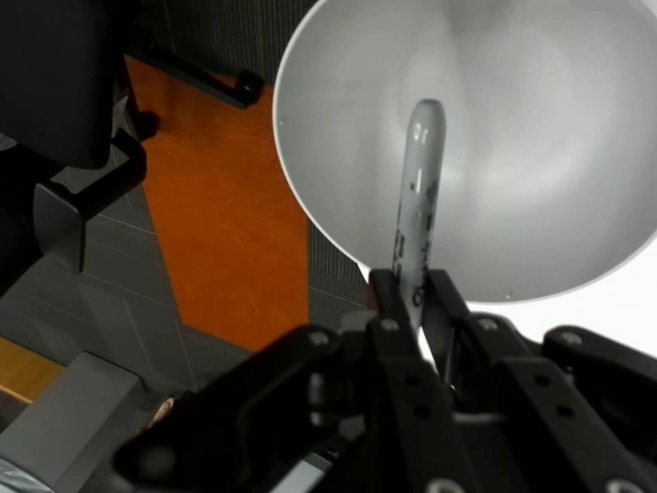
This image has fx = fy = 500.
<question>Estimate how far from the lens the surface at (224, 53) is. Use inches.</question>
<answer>46.2 inches</answer>
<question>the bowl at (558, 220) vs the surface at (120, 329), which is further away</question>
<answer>the surface at (120, 329)</answer>
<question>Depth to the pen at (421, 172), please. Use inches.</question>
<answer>6.1 inches</answer>
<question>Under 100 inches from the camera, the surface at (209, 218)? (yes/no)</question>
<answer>yes</answer>
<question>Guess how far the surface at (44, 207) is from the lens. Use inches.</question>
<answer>29.8 inches</answer>
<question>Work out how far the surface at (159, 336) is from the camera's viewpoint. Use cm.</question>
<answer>221.3 centimetres</answer>
